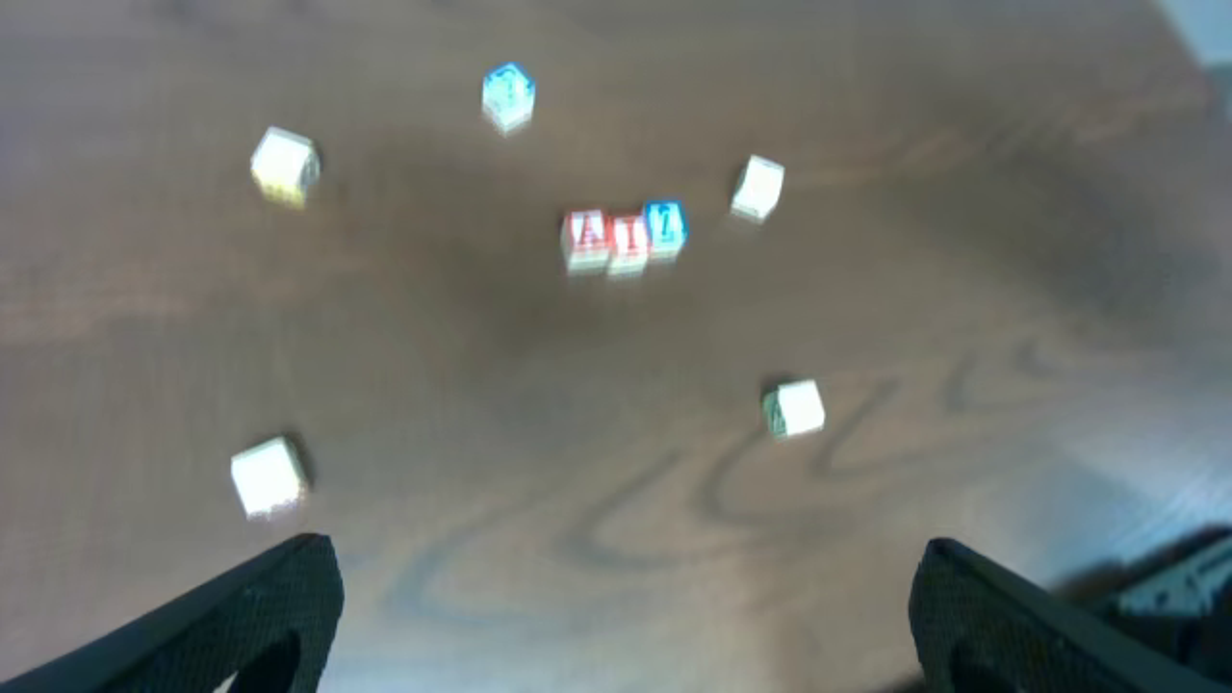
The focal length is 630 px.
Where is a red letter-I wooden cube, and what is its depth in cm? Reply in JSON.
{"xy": [584, 231], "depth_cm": 45.3}
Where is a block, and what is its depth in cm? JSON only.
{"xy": [266, 472], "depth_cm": 35.6}
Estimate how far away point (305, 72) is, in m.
0.477
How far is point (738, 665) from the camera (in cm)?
41.1
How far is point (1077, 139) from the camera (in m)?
0.654
